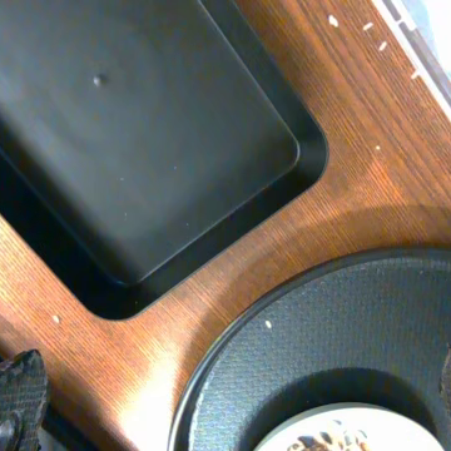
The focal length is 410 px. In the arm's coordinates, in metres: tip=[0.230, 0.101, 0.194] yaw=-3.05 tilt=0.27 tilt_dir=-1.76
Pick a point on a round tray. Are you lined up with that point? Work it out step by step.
Round tray: at (340, 340)
Going straight down, the gripper lands at: (225, 218)
Offset right in the image ≈ 0.091 m
Offset up in the image ≈ -0.101 m
Image right, in the arm's axes = (cos(yaw), sin(yaw)) = (cos(-3.05), sin(-3.05)) = (-0.996, -0.091)
Image up, in the arm's axes = (-sin(yaw), cos(yaw)) = (0.091, -0.996)
Move = offset right · image right + offset up · image up = 0.091 · (-0.996, -0.091) + (-0.101) · (0.091, -0.996) = (-0.100, 0.092) m
New position = tip + move = (0.230, 0.101) + (-0.100, 0.092) = (0.130, 0.193) m
Distance to move = √((-0.100)² + 0.092²) = 0.136 m
Lined up (within 0.02 m)? 0.136 ≥ 0.02, so no
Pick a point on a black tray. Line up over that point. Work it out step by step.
Black tray: at (112, 110)
Going straight down, the gripper lands at: (225, 218)
Offset right in the image ≈ -0.078 m
Offset up in the image ≈ 0.074 m
Image right, in the arm's axes = (cos(yaw), sin(yaw)) = (cos(-3.05), sin(-3.05)) = (-0.996, -0.091)
Image up, in the arm's axes = (-sin(yaw), cos(yaw)) = (0.091, -0.996)
Move = offset right · image right + offset up · image up = -0.078 · (-0.996, -0.091) + 0.074 · (0.091, -0.996) = (0.084, -0.067) m
New position = tip + move = (0.230, 0.101) + (0.084, -0.067) = (0.314, 0.034) m
Distance to move = √(0.084² + (-0.067)²) = 0.107 m
Lined up already (within 0.02 m)? 0.107 ≥ 0.02, so no
